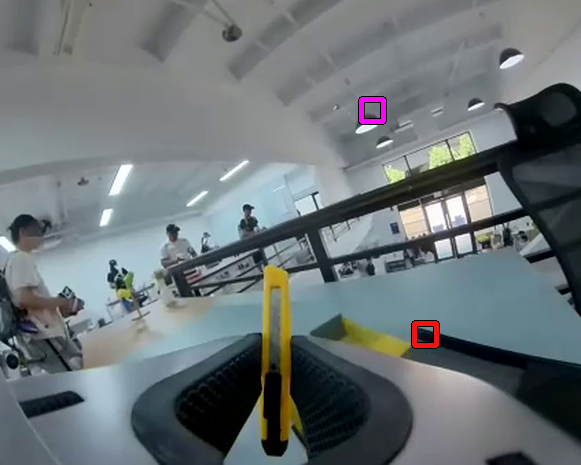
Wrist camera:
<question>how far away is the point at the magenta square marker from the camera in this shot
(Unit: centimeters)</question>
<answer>514.0</answer>
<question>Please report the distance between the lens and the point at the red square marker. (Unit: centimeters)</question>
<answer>23.3</answer>
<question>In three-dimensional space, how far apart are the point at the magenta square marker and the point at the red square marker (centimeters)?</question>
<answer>637.8</answer>
